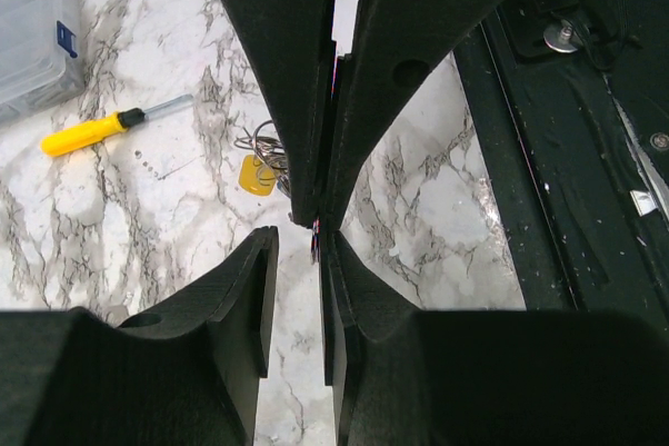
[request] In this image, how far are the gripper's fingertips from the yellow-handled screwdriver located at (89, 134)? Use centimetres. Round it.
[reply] My estimate: 31 cm.
